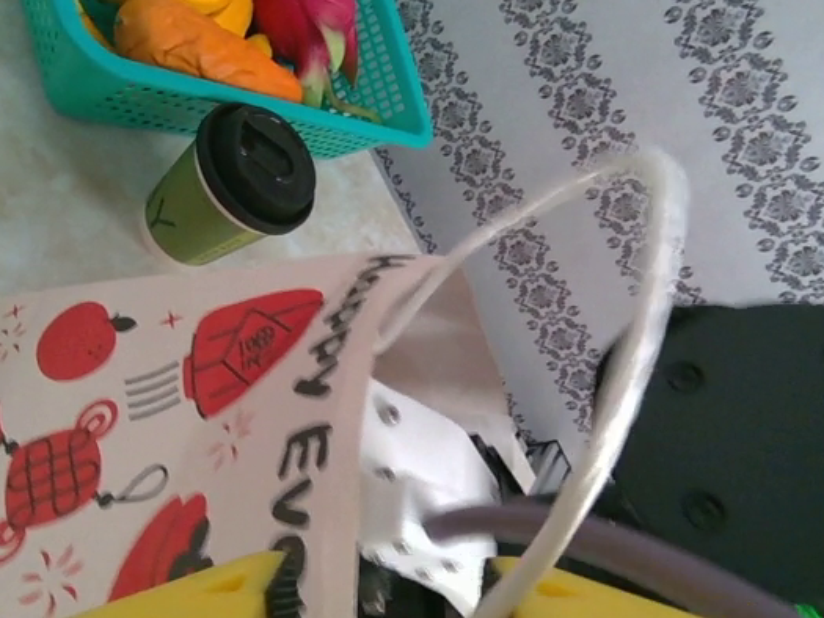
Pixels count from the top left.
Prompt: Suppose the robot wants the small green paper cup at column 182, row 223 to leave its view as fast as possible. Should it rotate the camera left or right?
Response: right

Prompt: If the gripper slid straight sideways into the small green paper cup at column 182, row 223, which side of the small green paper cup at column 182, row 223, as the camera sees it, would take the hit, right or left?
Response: right

